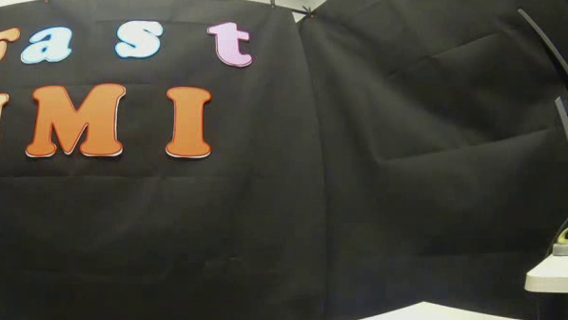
Report the depth value at the spot at pixel (27, 304). [feet] -> Around 2.4 ft.
Need depth of the spot at pixel (331, 141) from the camera. [feet] -> It's roughly 4.6 ft from the lens.
From this vantage point, how far off is the spot at pixel (291, 226)? [feet] -> Roughly 4.1 ft from the viewpoint.
Which lies at the greater depth: the spot at pixel (300, 277) or the spot at pixel (161, 250)? -> the spot at pixel (300, 277)
